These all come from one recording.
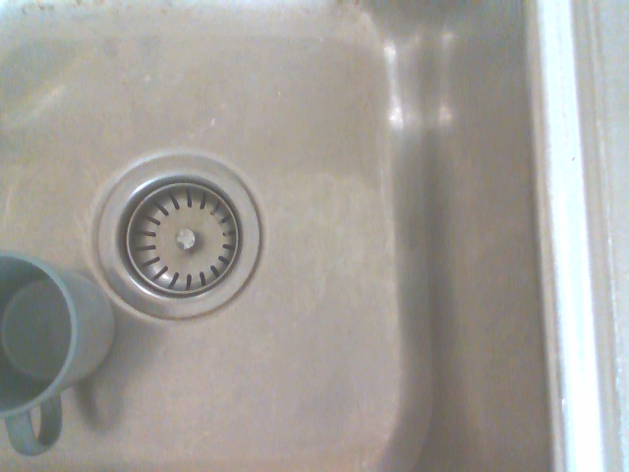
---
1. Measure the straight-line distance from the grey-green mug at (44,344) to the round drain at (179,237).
Approx. 0.110 m.
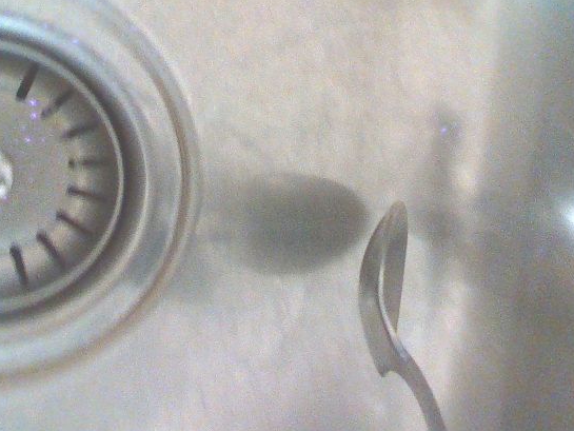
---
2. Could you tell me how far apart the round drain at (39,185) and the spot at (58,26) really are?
Approx. 0.051 m.
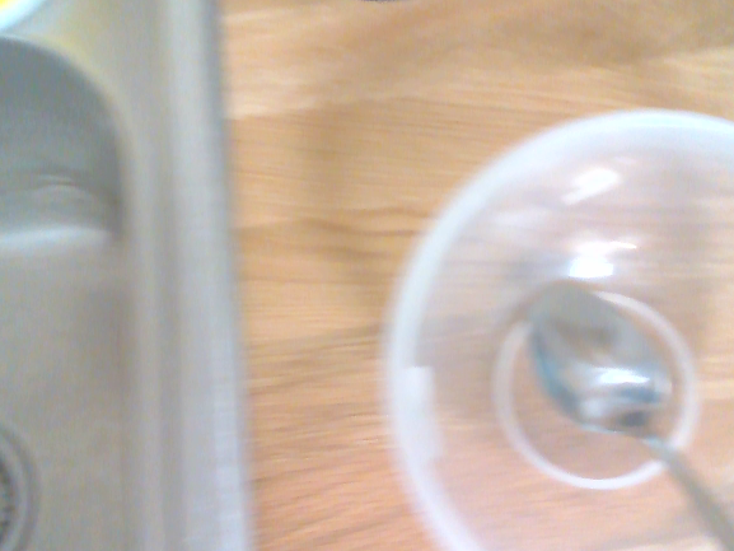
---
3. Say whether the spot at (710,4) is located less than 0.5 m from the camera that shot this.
Yes.
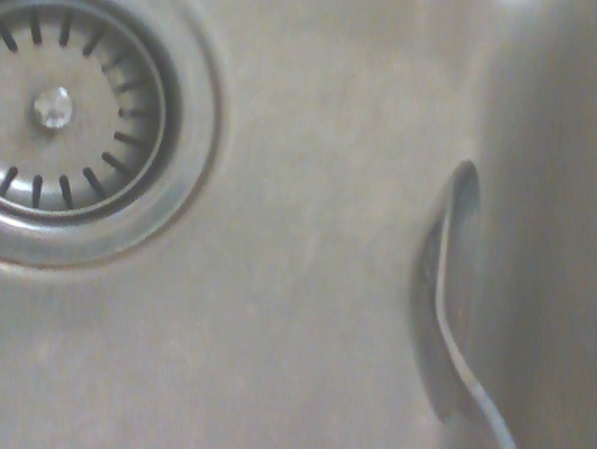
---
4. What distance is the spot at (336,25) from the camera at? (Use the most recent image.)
Approx. 0.352 m.
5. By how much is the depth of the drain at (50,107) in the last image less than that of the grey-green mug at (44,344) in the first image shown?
0.057 m.
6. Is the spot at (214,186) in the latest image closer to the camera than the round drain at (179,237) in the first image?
Yes.
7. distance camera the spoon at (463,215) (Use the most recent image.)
Approx. 0.364 m.
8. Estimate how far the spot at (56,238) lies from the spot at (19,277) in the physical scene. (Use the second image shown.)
Approx. 0.016 m.
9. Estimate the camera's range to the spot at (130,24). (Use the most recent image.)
Approx. 0.335 m.
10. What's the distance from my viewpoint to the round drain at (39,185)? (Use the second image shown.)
Approx. 0.208 m.
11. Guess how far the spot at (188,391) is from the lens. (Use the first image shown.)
Approx. 0.387 m.
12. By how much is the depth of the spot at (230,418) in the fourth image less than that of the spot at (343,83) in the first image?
0.061 m.
